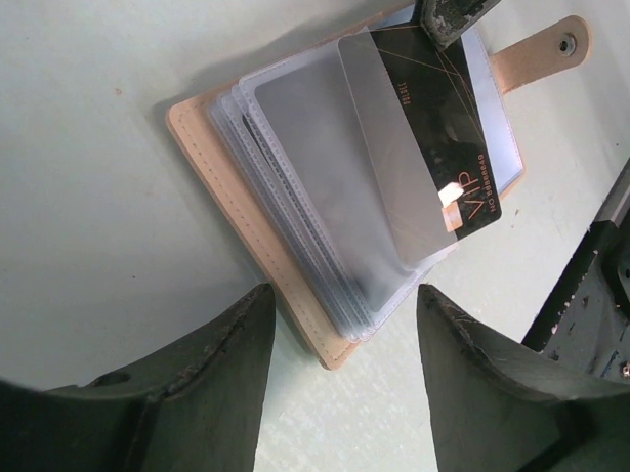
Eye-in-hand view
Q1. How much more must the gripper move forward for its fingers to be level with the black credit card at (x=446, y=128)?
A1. 6.1 cm.

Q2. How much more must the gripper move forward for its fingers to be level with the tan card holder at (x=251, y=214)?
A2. 1.7 cm.

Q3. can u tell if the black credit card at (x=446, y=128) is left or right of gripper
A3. Right.

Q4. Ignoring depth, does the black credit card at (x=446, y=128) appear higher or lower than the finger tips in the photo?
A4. Higher.

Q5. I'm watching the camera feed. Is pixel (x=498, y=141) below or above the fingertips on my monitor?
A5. Above.

